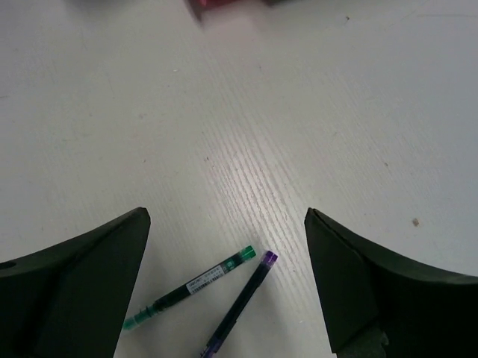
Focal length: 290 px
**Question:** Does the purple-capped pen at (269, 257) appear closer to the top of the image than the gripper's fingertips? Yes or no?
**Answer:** No.

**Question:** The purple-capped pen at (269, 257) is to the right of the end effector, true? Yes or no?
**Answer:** yes

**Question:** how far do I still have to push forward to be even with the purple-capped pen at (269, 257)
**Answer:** About 20 mm along the axis.

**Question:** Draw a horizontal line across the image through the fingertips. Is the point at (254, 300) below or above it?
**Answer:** The point at (254, 300) appears below the fingertips in the image.

